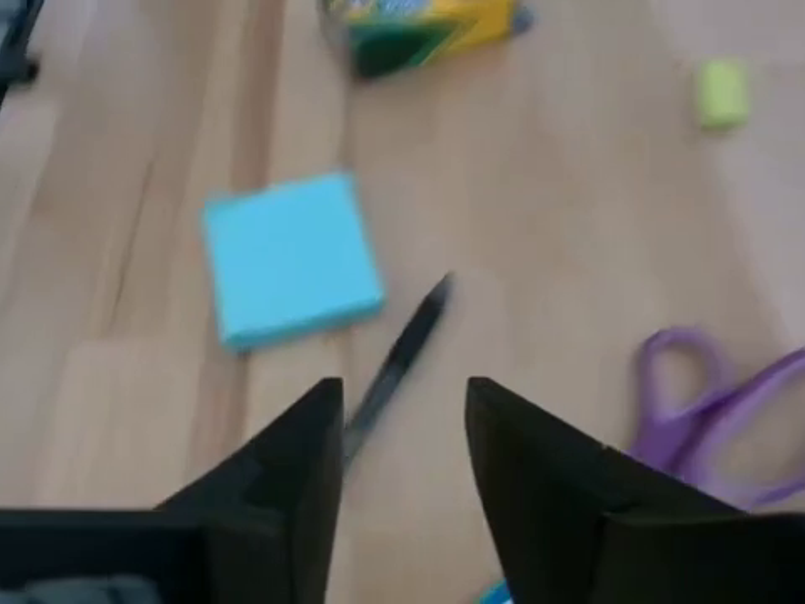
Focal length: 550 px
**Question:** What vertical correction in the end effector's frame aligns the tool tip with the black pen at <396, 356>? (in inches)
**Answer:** 2 inches down

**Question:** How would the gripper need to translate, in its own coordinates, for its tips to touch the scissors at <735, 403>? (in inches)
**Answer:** 6 inches to the right, 2 inches down, 4 inches forward

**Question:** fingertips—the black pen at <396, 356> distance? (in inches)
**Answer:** 5 inches

